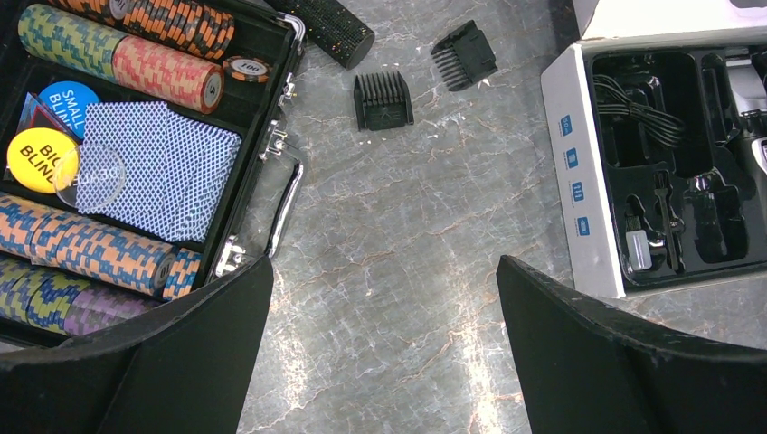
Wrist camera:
camera fixed. does the yellow disc move left or right to get centred horizontally?
right
Tell me whether the poker chip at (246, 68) needs to go down or up in the image to reach the yellow disc.
down
In the image, to move the square-set comb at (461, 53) to the yellow disc, is the direction down or up?
down
Tell me: right or left, which direction moves the gripper toward the poker chip?
left
Need to move the gripper toward the white box at (624, 24) — which way sideways should it go?
right
